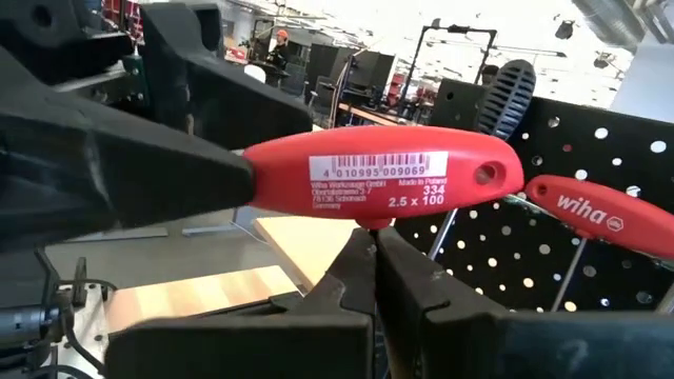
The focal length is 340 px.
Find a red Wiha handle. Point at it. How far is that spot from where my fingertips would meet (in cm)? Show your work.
Where the fingertips would meet: at (368, 246), depth ≈ 10.9 cm
Red Wiha handle: at (600, 215), depth ≈ 16.9 cm
Forward = object depth − fingertip depth = 16.9 − 10.9 = 6.0 cm
Right of the fingertips ≈ 12.1 cm
Down from the fingertips ≈ -0.5 cm
Distance = √(forward² + right² + down²) = √(6.0² + 12.1² + (-0.5)²) = 13.5 cm
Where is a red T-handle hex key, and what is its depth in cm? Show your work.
Pixel: (390, 180)
Opposite edges: (256, 175), (523, 169)
Apparent size = √((523 − 256)² + (175 − 169)²) = 267 px
Physical size ≈ 7.1 cm
Depth = focal length × physical size / apparent size = 340 × 7.1 / 267 = 9.0 cm
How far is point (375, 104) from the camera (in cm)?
400.2
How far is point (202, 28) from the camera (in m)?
0.176
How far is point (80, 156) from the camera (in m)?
0.078
